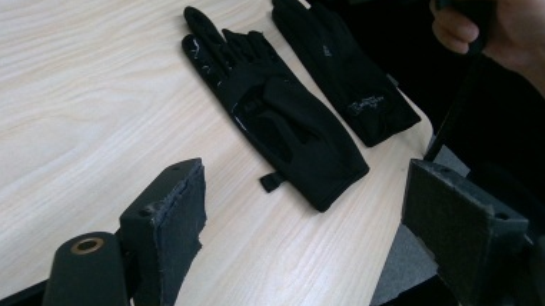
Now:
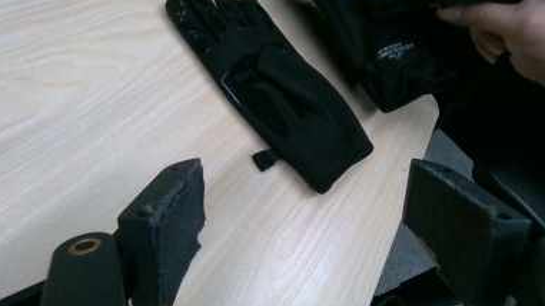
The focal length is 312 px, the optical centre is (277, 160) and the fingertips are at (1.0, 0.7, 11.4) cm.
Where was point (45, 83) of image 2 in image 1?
[81, 119]
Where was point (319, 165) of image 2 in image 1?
[320, 185]
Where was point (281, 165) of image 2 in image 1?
[285, 187]
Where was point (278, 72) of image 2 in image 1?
[282, 101]
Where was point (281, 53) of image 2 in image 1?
[284, 83]
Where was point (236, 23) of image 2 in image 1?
[244, 57]
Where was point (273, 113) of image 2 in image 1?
[278, 139]
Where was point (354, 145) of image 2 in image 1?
[351, 167]
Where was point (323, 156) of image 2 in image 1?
[324, 178]
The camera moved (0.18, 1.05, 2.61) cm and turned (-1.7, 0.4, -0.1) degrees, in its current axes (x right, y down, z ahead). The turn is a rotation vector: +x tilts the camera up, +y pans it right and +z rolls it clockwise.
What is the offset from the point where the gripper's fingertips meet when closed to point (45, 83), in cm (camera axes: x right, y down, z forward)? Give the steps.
In image 1: (81, 119)
Lens distortion: small
Corrected for the turn = (81, 119) rotated by (1.7, -0.4, 0.1) degrees = (77, 109)
Shift in x = 77 - 45 = 32 px
Pixels from centre = 77 - 277 = -200 px
Depth = (focal length · move right - pixels from centre · move ahead) / shift = (312 · 0.18 - (-200) · 2.61) / 32 = (56.16 - (-522)) / 32 = 578.16 / 32 = 18.1 cm
Right of the camera ≈ -13.7 cm
Down from the camera ≈ -4.5 cm
From the fingertips = (right, down, depth) - fingertips = (-13.7, -4.5, 18.1) - (1.0, 0.7, 11.4) = (-14.7, -5.2, 6.7) cm
Would closing now pinch that exact spot? no
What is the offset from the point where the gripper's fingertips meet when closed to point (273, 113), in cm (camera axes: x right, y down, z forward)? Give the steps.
In image 1: (278, 139)
Lens distortion: small
Corrected for the turn = (278, 139) rotated by (1.7, -0.4, 0.1) degrees = (276, 130)
Shift in y = 130 - 113 = 17 px
Pixels from centre = 130 - 160 = -30 px
Depth = (focal length · move down - pixels from centre · move ahead) / shift = (312 · 1.05 - (-30) · 2.61) / 17 = (327.6 - (-78.3)) / 17 = 405.9 / 17 = 23.9 cm
Right of the camera = (x - centre x) · depth / focal length = (273 - 277) · 23.9 / 312 = -0.3 cm
Down from the camera = (y - centre y) · depth / focal length = (113 - 160) · 23.9 / 312 = -3.6 cm
From the fingertips = (right, down, depth) - fingertips = (-0.3, -3.6, 23.9) - (1.0, 0.7, 11.4) = (-1.3, -4.3, 12.5) cm
Would closing now pinch that exact spot? no
